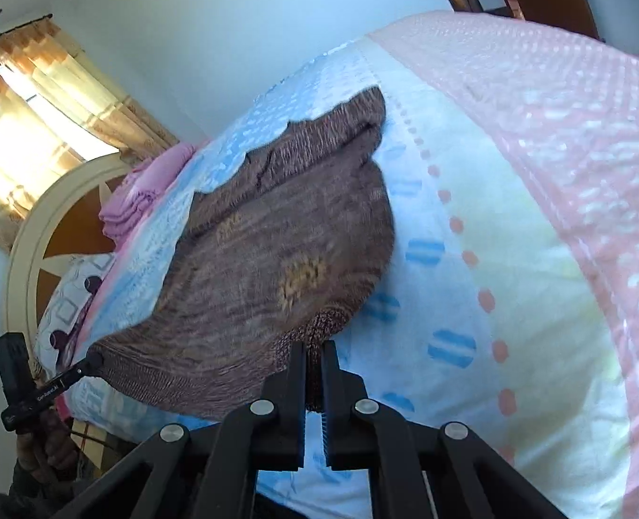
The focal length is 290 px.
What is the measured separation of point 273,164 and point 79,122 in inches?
66.91

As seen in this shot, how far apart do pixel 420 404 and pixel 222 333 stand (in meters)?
0.199

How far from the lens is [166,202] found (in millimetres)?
933

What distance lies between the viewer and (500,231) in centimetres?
17.0

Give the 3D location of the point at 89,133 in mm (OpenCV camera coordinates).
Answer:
(-1393, -799, 1243)

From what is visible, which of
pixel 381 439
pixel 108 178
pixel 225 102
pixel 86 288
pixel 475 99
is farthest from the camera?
pixel 225 102

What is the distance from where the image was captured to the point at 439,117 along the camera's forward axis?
0.942ft

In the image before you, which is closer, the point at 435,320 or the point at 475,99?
the point at 435,320

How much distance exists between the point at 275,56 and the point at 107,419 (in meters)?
2.484

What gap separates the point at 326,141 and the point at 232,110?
2334 millimetres

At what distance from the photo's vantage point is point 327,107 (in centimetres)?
53.2

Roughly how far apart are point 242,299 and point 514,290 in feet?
0.785

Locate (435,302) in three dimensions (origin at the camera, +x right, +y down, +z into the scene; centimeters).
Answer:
(7.5, 2.7, 17.5)

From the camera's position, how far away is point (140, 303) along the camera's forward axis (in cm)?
48.6

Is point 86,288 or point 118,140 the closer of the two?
point 86,288

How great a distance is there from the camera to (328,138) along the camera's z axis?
1.320 ft

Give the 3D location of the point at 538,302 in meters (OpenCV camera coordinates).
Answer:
(0.125, 0.022, 0.130)

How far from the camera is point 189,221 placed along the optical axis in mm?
555

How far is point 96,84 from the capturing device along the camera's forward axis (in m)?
1.321

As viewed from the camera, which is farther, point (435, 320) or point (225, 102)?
point (225, 102)

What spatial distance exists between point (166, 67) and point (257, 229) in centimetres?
262.3

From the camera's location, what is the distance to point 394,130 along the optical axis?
324mm

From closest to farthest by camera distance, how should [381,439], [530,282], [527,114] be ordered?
[381,439], [530,282], [527,114]
